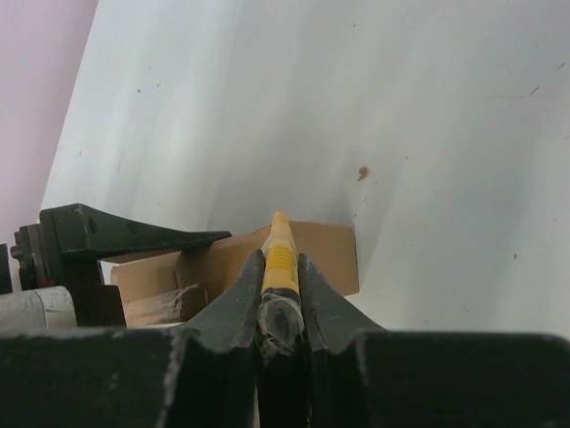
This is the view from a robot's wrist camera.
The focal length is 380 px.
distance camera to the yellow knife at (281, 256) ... 125 mm
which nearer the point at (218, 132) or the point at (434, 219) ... The point at (434, 219)
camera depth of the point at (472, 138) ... 253 mm
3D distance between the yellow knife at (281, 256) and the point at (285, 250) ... 5 mm
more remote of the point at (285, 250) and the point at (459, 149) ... The point at (459, 149)
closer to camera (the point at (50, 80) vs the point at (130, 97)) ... The point at (130, 97)
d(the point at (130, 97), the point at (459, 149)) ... 480 mm
